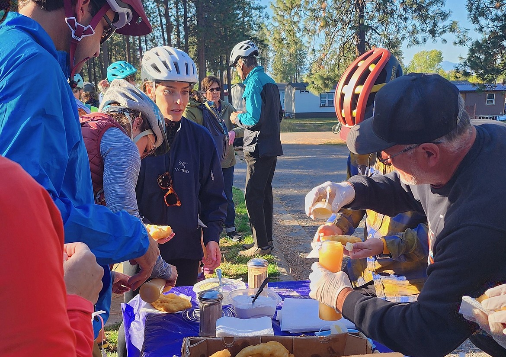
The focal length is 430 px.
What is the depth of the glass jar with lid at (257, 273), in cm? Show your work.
Edge pixels: (257, 258), (257, 288)
Actual size across the view: about 21.8 cm
Apparent size = 288 - 258 = 30 px
Depth = focal length * actual size / apparent size = 430 * 21.8 / 30 = 312.5 cm
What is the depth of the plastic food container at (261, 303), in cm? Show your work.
Edge pixels: (228, 301), (281, 299)
Actual size across the view: about 33.5 cm
Apparent size = sqrt((281 - 228)^2 + (301 - 299)^2) = 53 px
Depth = focal length * actual size / apparent size = 430 * 33.5 / 53 = 271.8 cm
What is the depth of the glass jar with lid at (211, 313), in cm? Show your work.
Edge pixels: (210, 289), (210, 336)
Actual size across the view: about 27.7 cm
Apparent size = 336 - 289 = 47 px
Depth = focal length * actual size / apparent size = 430 * 27.7 / 47 = 253.4 cm
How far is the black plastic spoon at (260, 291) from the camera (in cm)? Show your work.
Edge pixels: (268, 277), (252, 302)
Actual size across the view: about 20.2 cm
Apparent size = sqrt((268 - 252)^2 + (302 - 277)^2) = 30 px
Depth = focal length * actual size / apparent size = 430 * 20.2 / 30 = 289.5 cm
